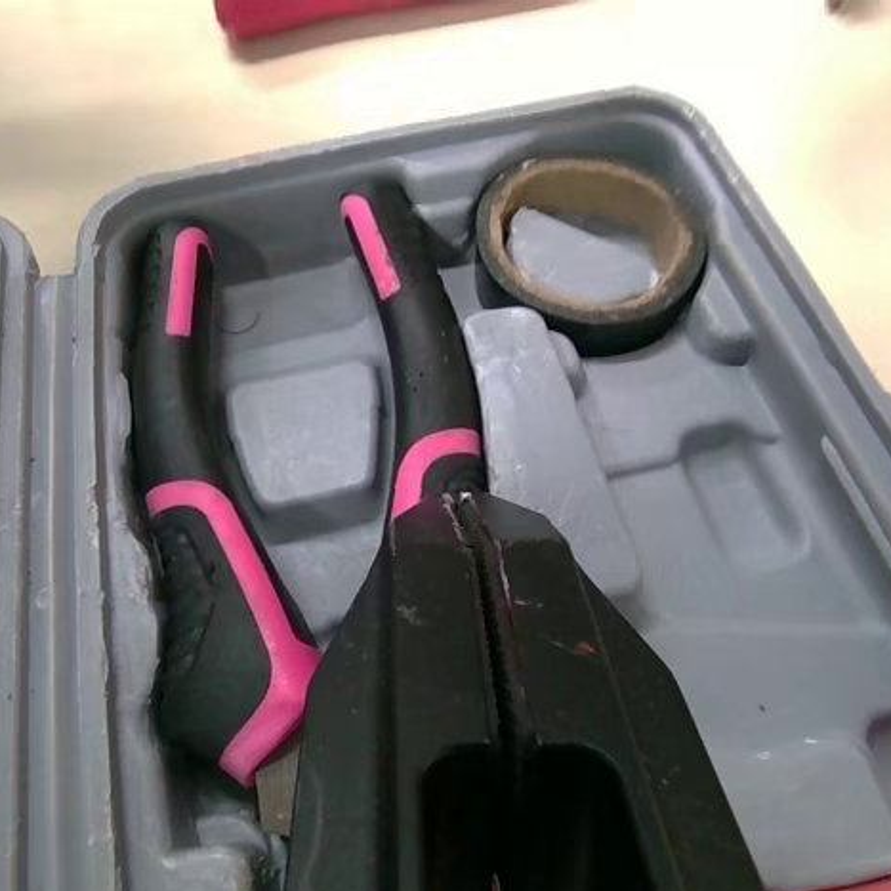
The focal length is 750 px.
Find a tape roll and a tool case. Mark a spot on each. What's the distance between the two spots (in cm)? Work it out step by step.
Tape roll: at (601, 189), depth ≈ 14.1 cm
Tool case: at (792, 525), depth ≈ 10.9 cm
Offset in the image plane ≈ 6.4 cm
Depth offset = 14.1 − 10.9 = 3.2 cm
Straight-line distance = √(offset in the image plane² + depth offset²) = √(6.4² + 3.2²) = 7.2 cm
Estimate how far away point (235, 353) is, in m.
0.13
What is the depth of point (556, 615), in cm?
6.6
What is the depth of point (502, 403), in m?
0.12
